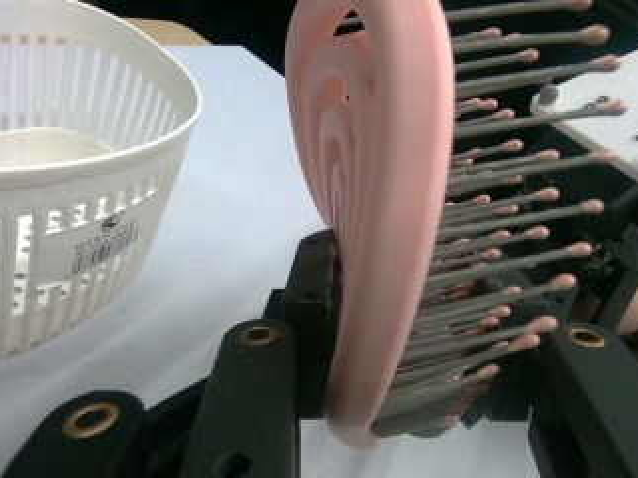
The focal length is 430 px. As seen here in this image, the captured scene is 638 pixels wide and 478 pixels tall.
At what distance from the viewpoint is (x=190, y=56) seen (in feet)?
1.595

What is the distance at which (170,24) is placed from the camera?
1.878 ft

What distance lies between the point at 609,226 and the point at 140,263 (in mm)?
222

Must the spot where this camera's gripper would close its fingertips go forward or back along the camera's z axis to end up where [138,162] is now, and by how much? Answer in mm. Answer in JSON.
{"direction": "forward", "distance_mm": 46}

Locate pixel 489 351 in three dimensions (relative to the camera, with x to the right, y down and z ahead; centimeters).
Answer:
(3.0, 2.0, 7.5)

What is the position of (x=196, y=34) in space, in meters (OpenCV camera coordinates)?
(-0.156, -0.263, 0.571)

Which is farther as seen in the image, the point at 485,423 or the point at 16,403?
the point at 485,423

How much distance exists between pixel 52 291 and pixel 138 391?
0.059 m

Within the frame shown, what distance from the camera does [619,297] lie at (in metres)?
0.165

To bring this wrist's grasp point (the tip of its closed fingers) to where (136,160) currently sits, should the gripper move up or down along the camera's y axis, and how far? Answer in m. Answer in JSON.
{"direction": "up", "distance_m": 0.035}

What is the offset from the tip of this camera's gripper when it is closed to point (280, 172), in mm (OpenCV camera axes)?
(-53, -67, 278)

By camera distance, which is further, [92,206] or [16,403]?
[16,403]

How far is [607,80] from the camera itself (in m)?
0.166

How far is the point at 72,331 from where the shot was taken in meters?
0.208

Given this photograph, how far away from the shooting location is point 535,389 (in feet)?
0.241

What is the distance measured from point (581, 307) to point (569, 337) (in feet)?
0.426

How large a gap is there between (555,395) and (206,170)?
1.033 ft

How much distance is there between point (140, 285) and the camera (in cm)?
24.2

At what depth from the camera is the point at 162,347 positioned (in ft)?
0.723

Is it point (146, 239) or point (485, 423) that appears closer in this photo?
point (146, 239)

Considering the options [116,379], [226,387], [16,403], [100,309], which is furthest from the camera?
[100,309]

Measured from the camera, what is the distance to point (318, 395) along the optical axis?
0.077 meters

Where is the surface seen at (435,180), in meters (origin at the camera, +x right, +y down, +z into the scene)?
(0.014, -0.007, 0.050)

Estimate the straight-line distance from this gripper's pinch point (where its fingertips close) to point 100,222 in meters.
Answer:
0.112

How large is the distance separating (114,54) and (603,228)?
0.250 m

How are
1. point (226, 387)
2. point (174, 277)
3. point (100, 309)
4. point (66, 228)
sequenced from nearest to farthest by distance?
point (226, 387), point (66, 228), point (100, 309), point (174, 277)

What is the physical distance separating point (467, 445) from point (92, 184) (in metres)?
0.240
